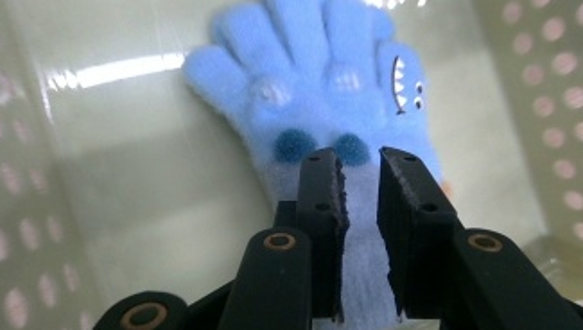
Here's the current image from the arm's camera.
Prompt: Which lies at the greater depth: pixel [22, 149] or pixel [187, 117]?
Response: pixel [187, 117]

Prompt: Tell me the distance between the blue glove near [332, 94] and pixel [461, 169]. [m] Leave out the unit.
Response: 0.081

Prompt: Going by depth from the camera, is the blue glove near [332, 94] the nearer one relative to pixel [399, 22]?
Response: Yes

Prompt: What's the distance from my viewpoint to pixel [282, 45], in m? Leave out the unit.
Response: 0.148

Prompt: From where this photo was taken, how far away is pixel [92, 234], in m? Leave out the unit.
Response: 0.147

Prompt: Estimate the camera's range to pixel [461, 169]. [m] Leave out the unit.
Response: 0.181

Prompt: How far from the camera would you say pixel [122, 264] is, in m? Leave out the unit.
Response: 0.148

